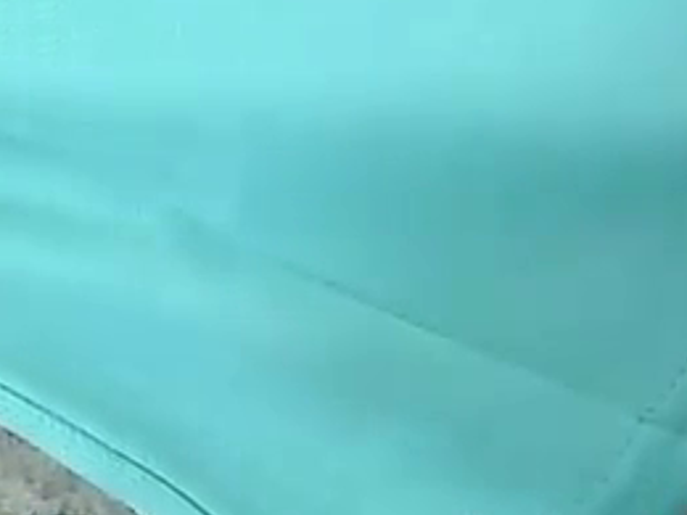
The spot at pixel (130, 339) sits 18.3 centimeters from the camera.
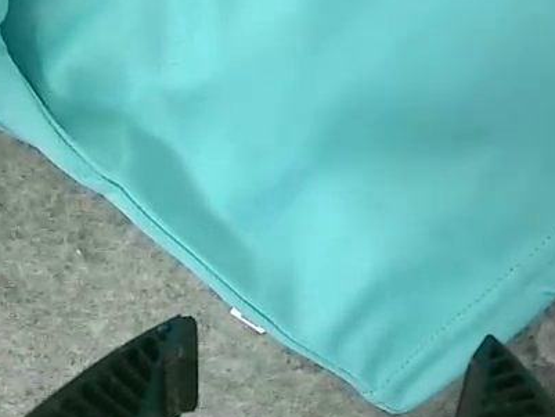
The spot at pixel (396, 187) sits 18.7 centimeters from the camera.
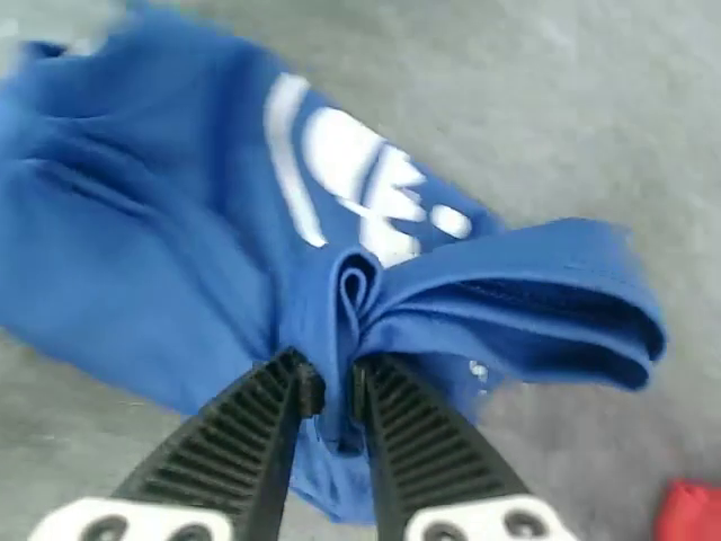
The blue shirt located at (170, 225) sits 17.3 centimeters from the camera.
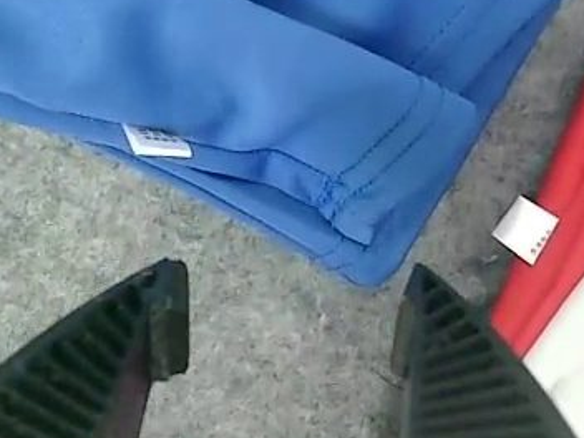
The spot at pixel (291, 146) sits 19.5 centimeters from the camera.
